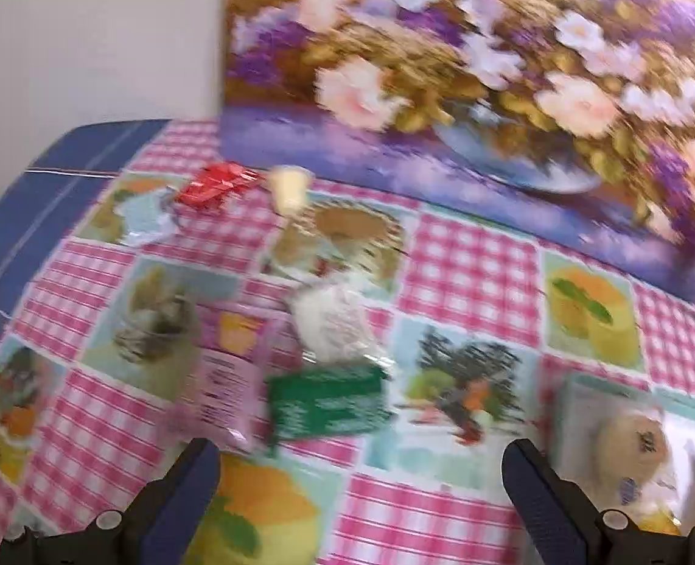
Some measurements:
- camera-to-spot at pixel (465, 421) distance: 23.2 centimetres
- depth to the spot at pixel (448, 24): 26.4 centimetres
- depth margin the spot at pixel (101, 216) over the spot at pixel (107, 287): 6.3 centimetres
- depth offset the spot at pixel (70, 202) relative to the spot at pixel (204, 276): 8.1 centimetres
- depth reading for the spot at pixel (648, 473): 15.7 centimetres
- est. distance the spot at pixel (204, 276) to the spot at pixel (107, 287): 10.2 centimetres
